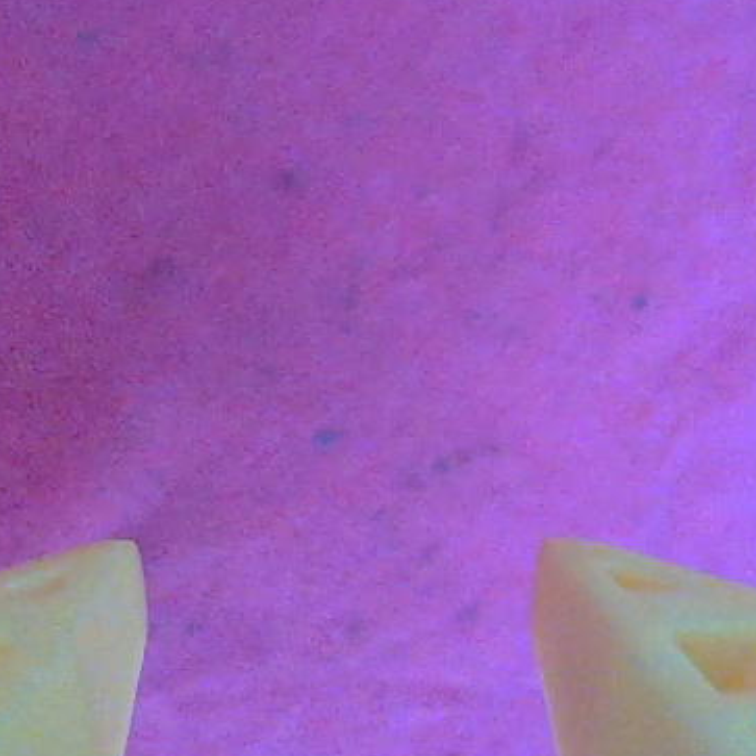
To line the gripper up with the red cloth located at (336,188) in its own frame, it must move 3.6 cm up.
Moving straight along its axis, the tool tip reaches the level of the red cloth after 3.2 cm.
